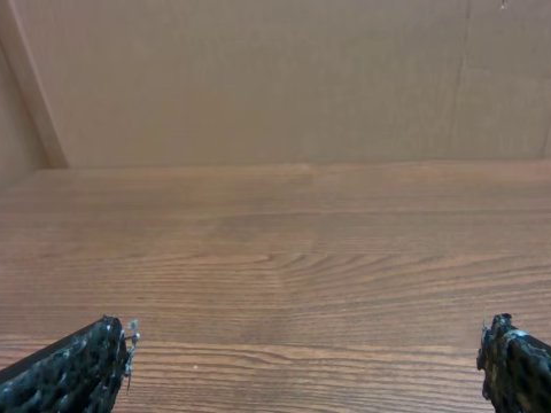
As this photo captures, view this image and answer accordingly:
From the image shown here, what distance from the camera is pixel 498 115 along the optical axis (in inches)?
21.05

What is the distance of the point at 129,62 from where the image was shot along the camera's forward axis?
594 millimetres

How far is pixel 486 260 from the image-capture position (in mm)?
360

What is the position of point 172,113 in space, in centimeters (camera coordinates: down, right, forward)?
(-15.1, -16.5, 62.1)

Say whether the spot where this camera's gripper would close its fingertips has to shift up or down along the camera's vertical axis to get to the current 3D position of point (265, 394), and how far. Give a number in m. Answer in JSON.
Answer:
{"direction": "down", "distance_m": 0.101}

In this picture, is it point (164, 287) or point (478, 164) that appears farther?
point (478, 164)

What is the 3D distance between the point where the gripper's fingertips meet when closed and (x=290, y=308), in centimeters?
25.3

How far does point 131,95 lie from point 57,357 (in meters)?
0.611

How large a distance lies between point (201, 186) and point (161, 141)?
5.08 inches

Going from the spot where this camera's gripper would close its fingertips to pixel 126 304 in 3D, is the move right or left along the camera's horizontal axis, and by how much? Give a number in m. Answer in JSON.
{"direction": "left", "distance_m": 0.150}

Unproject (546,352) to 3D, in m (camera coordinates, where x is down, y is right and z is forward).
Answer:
(0.030, 0.056, 0.071)

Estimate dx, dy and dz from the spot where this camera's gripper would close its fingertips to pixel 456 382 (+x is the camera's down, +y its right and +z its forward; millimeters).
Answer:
(93, 122, 160)

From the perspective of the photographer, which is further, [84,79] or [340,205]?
[84,79]

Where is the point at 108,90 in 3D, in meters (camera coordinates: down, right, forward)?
(-0.187, -0.266, 0.622)

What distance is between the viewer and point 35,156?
2.323 feet

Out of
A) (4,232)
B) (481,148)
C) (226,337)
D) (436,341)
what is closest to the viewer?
(436,341)

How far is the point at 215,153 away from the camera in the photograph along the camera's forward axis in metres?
0.643

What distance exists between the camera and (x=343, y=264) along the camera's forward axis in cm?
38.5

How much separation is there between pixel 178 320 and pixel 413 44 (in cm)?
46.6

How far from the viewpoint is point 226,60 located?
565 mm

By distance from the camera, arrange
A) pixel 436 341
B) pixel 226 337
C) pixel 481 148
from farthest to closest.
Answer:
pixel 481 148, pixel 226 337, pixel 436 341

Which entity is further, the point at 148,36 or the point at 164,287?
the point at 148,36

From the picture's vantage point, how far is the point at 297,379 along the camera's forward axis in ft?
0.907

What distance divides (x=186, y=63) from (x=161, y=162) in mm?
179

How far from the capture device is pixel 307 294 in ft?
1.157

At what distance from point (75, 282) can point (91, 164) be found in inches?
13.64

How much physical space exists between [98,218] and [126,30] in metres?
0.280
